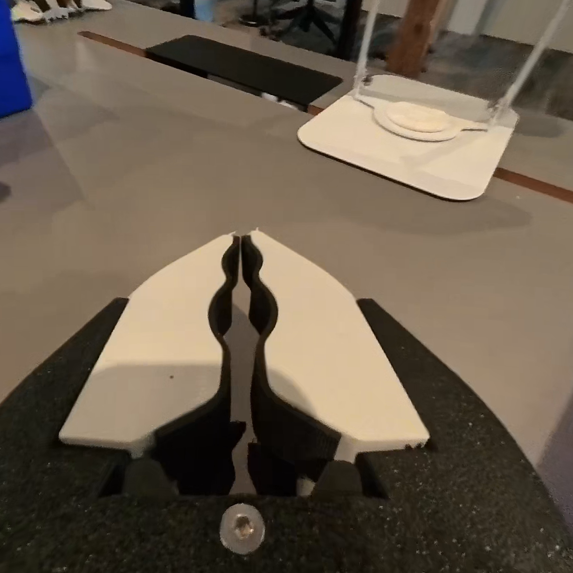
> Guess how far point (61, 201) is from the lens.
about 25.5 cm
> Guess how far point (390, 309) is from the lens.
about 23.1 cm
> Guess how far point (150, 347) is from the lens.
about 7.8 cm
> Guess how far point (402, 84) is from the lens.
about 45.9 cm
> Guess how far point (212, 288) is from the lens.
about 9.5 cm
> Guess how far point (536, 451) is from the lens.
about 18.8 cm
